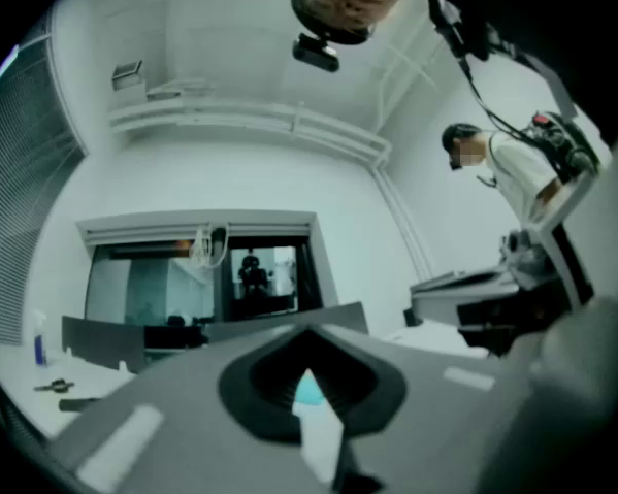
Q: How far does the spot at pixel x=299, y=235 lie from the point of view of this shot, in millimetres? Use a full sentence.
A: Seen from the camera, the spot at pixel x=299, y=235 lies at a depth of 1378 mm.
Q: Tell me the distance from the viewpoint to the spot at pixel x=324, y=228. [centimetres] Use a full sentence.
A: Along the camera's viewing axis, the spot at pixel x=324, y=228 is 123.8 cm out.
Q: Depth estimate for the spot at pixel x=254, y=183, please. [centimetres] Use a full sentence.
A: The spot at pixel x=254, y=183 appears at a camera distance of 121.5 cm.
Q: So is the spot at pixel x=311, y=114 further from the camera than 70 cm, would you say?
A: Yes
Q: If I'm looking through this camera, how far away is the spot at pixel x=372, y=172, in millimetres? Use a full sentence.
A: From the lens, the spot at pixel x=372, y=172 is about 2006 mm away.
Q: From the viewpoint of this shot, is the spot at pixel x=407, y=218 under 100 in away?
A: Yes
